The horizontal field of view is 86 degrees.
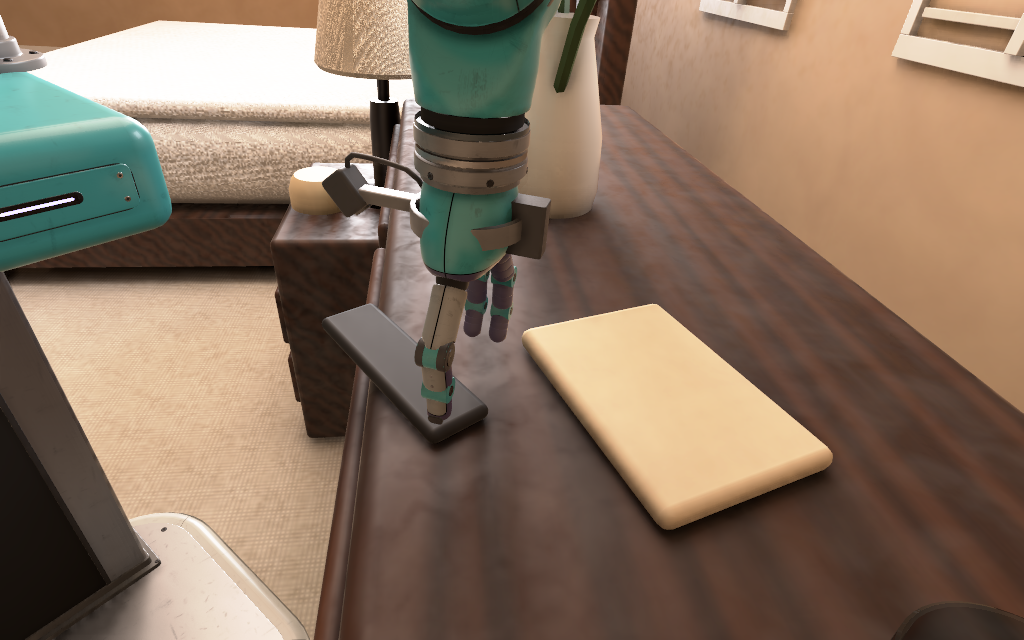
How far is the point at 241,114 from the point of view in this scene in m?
1.743

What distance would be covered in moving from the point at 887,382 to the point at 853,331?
0.247 feet

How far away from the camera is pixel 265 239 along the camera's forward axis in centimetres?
189.6

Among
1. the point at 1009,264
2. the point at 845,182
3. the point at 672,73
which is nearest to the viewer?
the point at 1009,264

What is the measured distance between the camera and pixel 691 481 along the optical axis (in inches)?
13.06

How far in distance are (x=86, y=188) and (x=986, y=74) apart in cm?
153.1

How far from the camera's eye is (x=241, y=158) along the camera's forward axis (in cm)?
177.0

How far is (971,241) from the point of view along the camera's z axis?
1.197m

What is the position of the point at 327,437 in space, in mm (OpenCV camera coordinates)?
(-469, 299, 1407)

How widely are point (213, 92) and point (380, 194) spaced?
187.7cm

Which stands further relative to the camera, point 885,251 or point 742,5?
point 742,5

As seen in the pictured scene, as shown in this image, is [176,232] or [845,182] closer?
[845,182]

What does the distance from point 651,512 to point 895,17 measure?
5.310ft

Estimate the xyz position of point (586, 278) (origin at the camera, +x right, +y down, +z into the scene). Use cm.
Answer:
(7.7, -4.3, 57.1)

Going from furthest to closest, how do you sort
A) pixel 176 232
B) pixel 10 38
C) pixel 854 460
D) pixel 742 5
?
pixel 742 5 → pixel 176 232 → pixel 10 38 → pixel 854 460

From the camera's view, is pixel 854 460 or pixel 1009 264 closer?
pixel 854 460

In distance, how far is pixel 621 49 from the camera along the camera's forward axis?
1.705 metres

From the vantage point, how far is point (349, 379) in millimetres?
1302

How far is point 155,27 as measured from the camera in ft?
9.477

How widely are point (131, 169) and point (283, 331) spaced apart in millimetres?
934

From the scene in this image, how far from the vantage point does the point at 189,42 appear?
101.45 inches

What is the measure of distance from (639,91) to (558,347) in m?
2.966

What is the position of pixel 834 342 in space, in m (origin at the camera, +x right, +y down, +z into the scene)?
(0.292, 0.020, 0.500)
